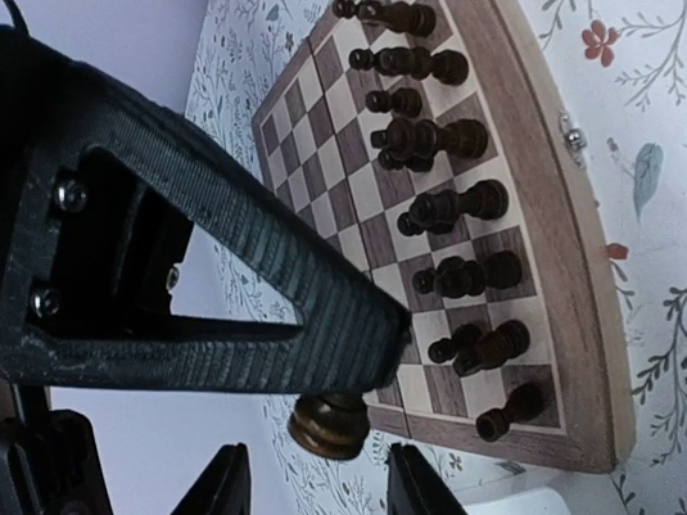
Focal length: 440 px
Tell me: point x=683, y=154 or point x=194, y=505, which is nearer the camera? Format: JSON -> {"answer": "point x=194, y=505"}
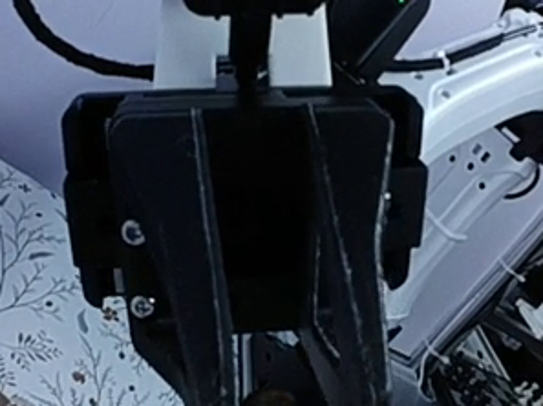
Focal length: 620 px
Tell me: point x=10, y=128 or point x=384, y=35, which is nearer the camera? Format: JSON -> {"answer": "point x=384, y=35"}
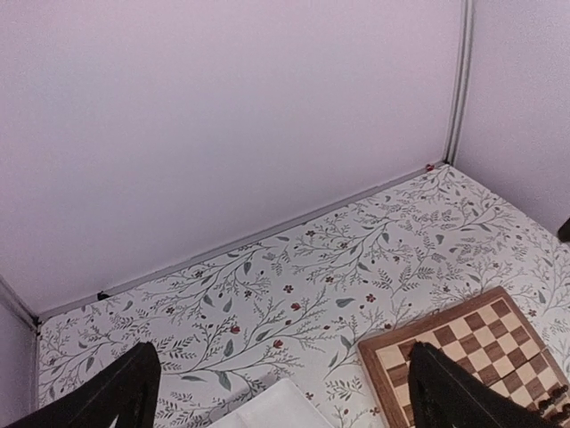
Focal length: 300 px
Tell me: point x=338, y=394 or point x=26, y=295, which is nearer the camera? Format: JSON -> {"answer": "point x=338, y=394"}
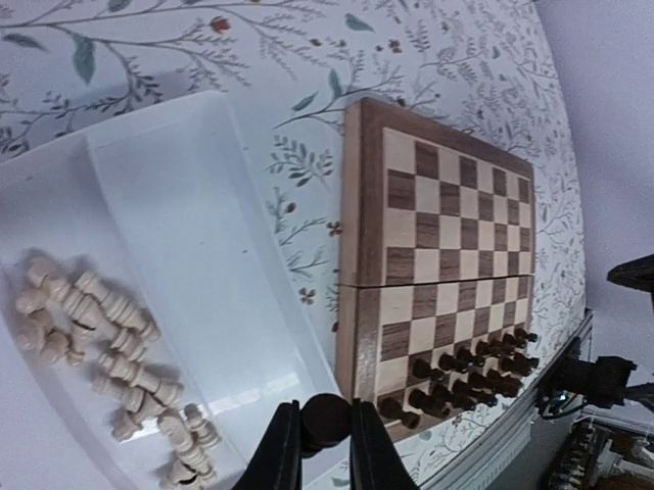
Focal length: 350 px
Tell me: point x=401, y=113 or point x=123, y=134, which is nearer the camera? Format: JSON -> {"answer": "point x=123, y=134"}
